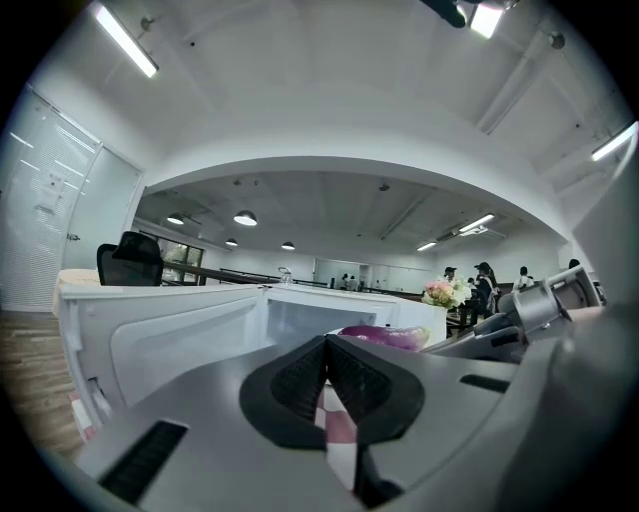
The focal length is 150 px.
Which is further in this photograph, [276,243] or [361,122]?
[276,243]

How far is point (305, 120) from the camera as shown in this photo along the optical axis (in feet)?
4.33

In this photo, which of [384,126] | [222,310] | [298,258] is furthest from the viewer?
[298,258]

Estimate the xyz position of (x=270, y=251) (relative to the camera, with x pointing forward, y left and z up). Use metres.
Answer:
(4.989, 1.730, 0.211)

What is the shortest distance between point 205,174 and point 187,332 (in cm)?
230.7

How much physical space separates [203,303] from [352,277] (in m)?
4.91

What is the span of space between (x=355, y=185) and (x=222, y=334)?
10.828ft

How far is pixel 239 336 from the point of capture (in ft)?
0.85

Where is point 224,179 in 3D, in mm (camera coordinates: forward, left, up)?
(2940, 2255, 1827)

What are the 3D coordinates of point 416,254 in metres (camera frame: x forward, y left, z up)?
(4.843, -3.411, 0.114)

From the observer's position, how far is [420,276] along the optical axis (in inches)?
187.14

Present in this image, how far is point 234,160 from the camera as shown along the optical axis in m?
1.39

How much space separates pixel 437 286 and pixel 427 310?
10.94 inches

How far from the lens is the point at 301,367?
0.07m

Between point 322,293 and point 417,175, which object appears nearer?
point 322,293

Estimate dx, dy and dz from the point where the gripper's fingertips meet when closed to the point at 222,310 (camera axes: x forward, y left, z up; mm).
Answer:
(85, 155, -25)

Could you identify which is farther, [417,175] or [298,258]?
[298,258]

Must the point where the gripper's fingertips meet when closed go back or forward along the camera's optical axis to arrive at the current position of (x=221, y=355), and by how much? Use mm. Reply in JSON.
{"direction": "forward", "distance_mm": 88}

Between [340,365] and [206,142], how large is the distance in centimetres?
278.0

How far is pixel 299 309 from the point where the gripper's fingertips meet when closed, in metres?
0.51

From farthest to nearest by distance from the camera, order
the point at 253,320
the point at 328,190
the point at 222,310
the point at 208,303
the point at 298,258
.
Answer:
1. the point at 298,258
2. the point at 328,190
3. the point at 253,320
4. the point at 222,310
5. the point at 208,303

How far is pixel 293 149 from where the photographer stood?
4.261ft

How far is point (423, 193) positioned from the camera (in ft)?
8.86

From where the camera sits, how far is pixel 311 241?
5012 millimetres

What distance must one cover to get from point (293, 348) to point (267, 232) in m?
5.36

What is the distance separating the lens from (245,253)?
5.00 metres

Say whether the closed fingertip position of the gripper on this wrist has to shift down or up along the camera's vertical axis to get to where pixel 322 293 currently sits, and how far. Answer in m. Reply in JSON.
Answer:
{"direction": "down", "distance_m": 0.033}
